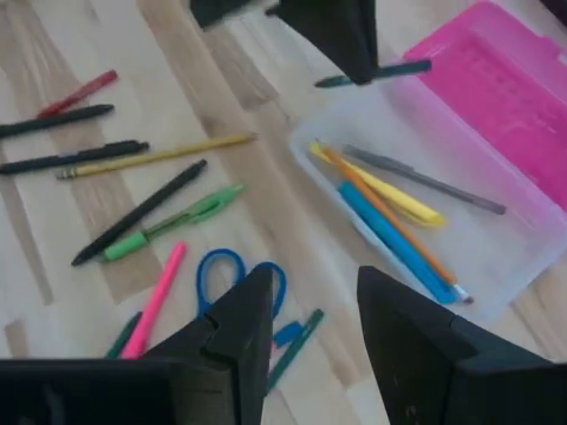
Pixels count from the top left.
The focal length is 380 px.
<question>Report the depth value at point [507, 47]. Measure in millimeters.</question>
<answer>391</answer>
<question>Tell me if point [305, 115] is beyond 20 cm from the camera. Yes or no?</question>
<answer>Yes</answer>
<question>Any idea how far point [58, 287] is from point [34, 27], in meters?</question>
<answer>0.290</answer>
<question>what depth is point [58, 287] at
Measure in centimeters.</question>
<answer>31.9</answer>
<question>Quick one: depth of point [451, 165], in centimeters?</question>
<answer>35.5</answer>
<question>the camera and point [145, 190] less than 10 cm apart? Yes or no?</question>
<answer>No</answer>
